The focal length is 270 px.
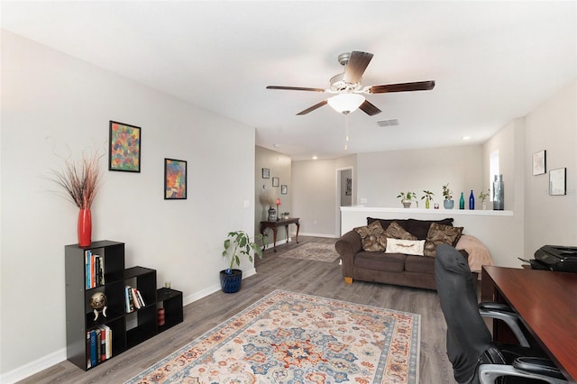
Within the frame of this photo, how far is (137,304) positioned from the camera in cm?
251

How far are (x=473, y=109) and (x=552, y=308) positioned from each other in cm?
301

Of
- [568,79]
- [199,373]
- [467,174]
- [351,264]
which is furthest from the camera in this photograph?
[467,174]

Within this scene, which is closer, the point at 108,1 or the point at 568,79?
the point at 108,1

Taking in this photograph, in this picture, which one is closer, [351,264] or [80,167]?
[80,167]

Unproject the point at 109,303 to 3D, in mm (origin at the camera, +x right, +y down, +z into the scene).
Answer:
(-1557, 968, 2383)

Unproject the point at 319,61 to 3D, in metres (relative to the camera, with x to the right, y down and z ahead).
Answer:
(0.26, -1.11, 2.33)

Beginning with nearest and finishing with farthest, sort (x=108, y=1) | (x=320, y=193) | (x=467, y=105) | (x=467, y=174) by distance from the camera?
(x=108, y=1)
(x=467, y=105)
(x=467, y=174)
(x=320, y=193)

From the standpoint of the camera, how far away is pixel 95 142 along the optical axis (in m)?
2.47

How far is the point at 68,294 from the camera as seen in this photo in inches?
87.7

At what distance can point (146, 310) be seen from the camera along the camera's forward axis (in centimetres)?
264

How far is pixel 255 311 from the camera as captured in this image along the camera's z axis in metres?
3.10

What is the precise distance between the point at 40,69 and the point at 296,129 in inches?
129

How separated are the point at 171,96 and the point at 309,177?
600cm

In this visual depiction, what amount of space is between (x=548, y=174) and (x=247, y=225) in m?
3.99

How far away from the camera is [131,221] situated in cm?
275

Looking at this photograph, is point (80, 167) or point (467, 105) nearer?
point (80, 167)

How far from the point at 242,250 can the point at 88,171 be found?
251 centimetres

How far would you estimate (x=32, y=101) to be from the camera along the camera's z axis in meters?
2.06

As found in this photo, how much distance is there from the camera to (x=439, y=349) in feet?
7.70

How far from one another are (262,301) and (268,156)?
4077mm

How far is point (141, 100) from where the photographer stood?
283cm

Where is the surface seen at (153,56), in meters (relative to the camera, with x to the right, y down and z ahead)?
(-1.11, -1.12, 2.26)
